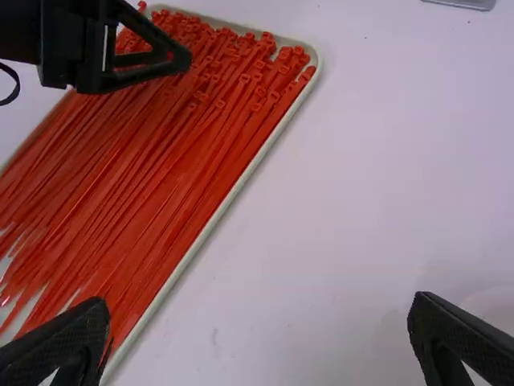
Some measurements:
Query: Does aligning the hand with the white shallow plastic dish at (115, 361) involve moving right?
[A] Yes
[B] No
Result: [B] No
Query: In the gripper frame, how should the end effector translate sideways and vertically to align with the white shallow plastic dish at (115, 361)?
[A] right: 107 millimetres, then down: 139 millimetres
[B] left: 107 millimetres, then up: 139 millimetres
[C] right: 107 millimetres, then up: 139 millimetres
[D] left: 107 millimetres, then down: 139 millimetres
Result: [D] left: 107 millimetres, then down: 139 millimetres
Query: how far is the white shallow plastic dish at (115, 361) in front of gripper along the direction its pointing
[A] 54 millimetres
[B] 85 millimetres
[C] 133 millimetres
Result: [B] 85 millimetres
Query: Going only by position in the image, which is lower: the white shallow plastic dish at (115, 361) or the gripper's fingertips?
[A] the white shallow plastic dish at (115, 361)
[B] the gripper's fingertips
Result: [A] the white shallow plastic dish at (115, 361)
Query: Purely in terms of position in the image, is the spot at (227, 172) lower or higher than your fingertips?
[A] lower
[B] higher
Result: [B] higher
